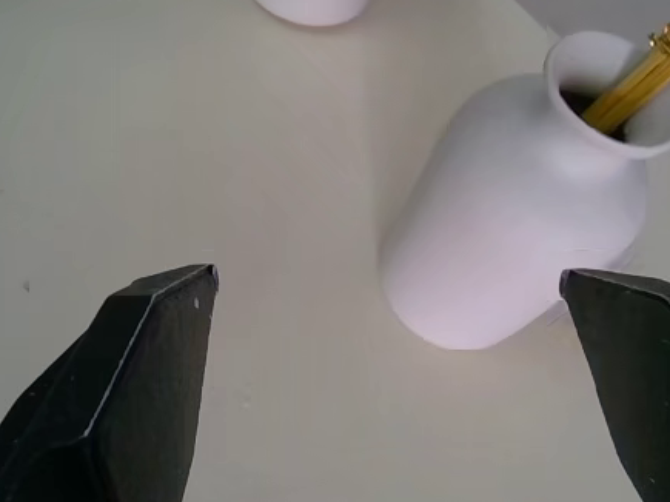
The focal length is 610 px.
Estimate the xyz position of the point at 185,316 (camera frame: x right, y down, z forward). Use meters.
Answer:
(-0.021, 0.009, 0.088)

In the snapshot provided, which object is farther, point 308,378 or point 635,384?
point 308,378

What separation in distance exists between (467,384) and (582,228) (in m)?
0.112

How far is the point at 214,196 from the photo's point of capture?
0.982ft

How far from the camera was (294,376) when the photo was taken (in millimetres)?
268

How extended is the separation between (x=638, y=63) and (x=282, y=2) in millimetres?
208

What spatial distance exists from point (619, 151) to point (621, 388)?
0.110m

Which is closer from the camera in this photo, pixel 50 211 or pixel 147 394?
pixel 147 394

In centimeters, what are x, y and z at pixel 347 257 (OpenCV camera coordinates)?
(0.6, 0.3, 30.1)

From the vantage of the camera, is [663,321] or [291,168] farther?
[291,168]

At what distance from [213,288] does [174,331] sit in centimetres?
2.2

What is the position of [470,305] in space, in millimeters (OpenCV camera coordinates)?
(56, 23, 252)

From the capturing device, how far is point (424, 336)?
28.9 centimetres

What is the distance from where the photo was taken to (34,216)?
274mm

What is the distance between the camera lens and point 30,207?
27.5cm

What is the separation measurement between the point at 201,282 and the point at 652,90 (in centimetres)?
16.5

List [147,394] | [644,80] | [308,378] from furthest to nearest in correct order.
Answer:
[308,378] → [644,80] → [147,394]

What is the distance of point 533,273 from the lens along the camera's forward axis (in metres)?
0.221

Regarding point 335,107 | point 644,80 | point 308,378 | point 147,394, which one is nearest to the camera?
point 147,394

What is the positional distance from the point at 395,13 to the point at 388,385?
0.816 feet

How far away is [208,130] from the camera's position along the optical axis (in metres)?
0.317

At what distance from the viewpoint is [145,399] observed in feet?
0.232

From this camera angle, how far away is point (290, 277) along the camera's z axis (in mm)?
289
